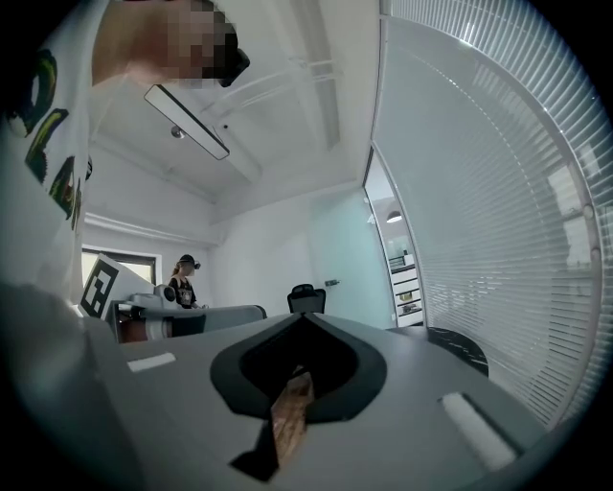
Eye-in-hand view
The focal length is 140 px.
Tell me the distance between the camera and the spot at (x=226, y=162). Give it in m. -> 2.30
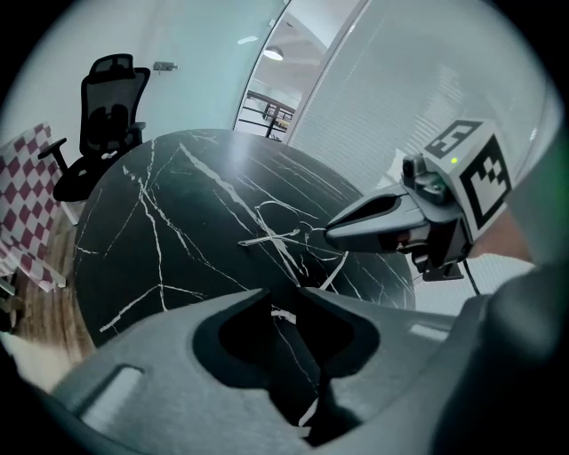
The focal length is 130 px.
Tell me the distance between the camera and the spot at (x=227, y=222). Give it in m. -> 0.17
